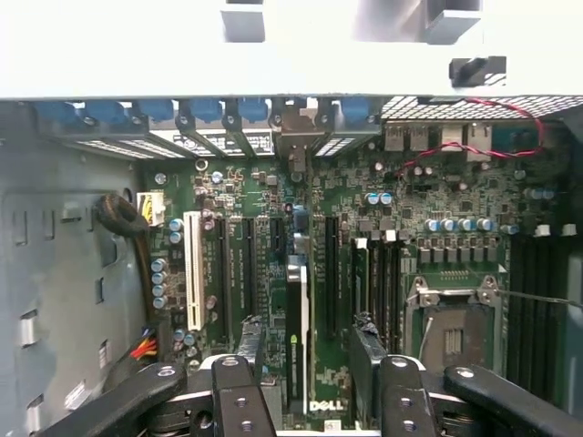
Between the gpu at column 298, row 327 and the motherboard at column 272, row 200, the distance is 10.1 cm.
The camera sees the spot at pixel column 237, row 180 at a depth of 26.6 cm.
The z-distance from the camera to the empty CPU socket at column 451, row 323 is 27.6 cm.
